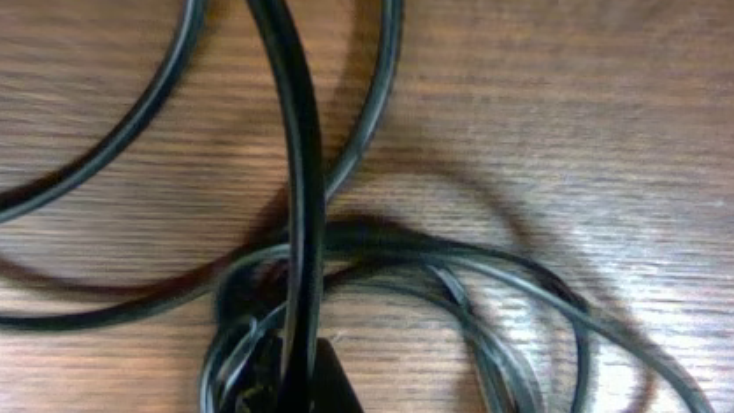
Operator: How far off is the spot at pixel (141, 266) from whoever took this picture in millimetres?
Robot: 100
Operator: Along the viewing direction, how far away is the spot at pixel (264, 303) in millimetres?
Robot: 104
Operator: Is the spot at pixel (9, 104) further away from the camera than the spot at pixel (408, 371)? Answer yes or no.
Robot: No.
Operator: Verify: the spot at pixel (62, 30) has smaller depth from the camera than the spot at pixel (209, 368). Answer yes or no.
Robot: Yes.
